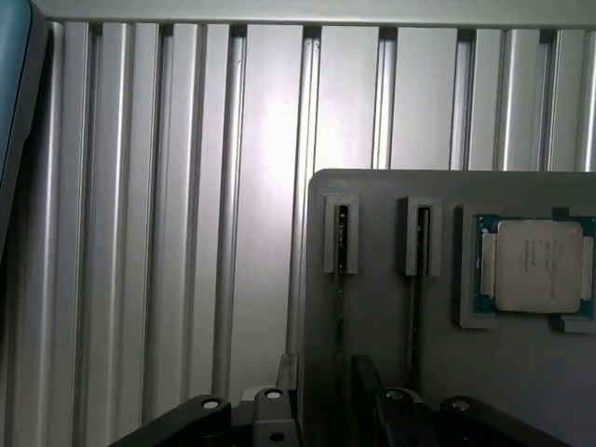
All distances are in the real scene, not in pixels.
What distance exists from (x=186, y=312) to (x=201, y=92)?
0.387 feet

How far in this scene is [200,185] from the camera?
19.4cm

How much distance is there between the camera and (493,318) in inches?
6.74

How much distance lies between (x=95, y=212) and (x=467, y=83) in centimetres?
20.8

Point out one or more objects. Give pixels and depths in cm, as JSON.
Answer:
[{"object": "grey holder block", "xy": [407, 247], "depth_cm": 16.4}, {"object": "ribbed aluminium table", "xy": [186, 233], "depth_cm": 19.4}, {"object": "square silver processor chip", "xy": [530, 265], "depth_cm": 16.6}]

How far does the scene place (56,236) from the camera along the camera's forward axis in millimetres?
200

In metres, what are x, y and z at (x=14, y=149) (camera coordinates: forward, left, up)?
(0.176, 0.137, 0.038)

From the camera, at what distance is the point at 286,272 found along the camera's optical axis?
191 mm

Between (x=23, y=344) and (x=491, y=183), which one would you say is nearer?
(x=491, y=183)

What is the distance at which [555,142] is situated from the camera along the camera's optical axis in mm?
183

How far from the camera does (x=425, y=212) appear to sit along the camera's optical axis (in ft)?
0.528

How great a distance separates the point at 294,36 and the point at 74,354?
0.208m

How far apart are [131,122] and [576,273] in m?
0.232

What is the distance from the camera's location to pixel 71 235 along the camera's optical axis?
0.198 meters

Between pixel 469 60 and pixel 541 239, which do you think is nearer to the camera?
pixel 541 239

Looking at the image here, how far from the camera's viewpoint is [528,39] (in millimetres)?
184

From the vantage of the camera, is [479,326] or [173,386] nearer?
[479,326]

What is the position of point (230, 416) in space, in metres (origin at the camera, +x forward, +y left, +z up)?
(0.102, 0.019, -0.053)
